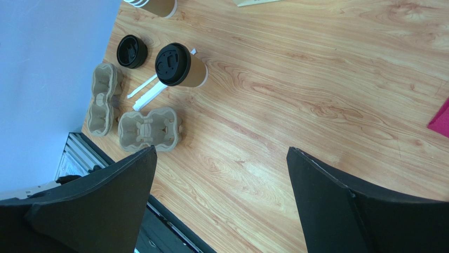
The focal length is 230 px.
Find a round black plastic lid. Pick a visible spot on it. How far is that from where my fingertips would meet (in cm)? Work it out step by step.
Where the fingertips would meet: at (220, 151), depth ≈ 14.9 cm
Round black plastic lid: at (172, 65), depth ≈ 45.5 cm
Ahead = object depth - fingertip depth = 45.5 - 14.9 = 30.6 cm
Right of the fingertips ≈ -9.8 cm
Down from the fingertips ≈ -13.8 cm
Straight-line distance = √(ahead² + right² + down²) = √(30.6² + (-9.8)² + (-13.8)²) = 35.0 cm
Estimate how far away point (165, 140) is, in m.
0.56
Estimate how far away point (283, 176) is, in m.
0.43
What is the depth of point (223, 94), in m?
0.51
